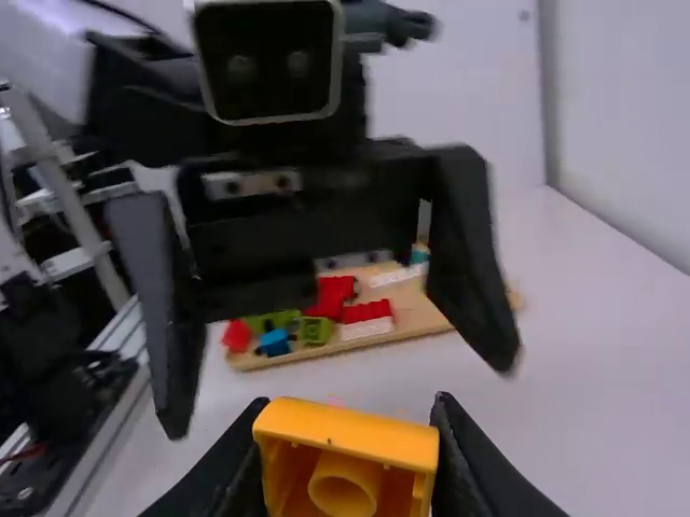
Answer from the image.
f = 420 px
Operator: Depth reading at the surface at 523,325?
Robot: 48.1 cm.
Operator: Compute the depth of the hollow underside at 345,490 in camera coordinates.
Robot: 8.0 cm.
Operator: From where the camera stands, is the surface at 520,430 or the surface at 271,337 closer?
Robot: The surface at 520,430.
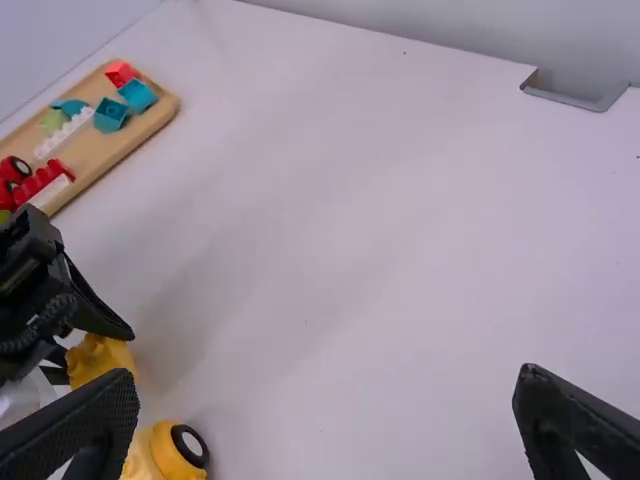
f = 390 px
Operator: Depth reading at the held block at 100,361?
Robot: 25.0 cm.
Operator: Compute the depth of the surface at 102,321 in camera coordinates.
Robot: 24.4 cm.
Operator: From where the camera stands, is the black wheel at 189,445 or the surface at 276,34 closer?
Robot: The black wheel at 189,445.
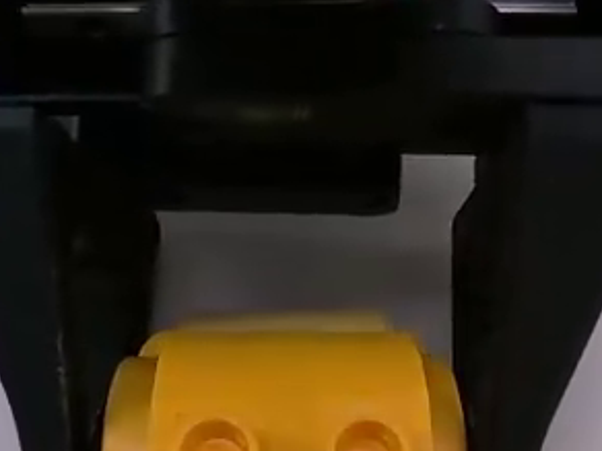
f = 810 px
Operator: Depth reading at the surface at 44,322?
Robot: 11.4 cm.
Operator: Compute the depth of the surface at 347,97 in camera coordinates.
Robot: 10.9 cm.
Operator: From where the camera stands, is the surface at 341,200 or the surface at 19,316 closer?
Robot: The surface at 19,316.
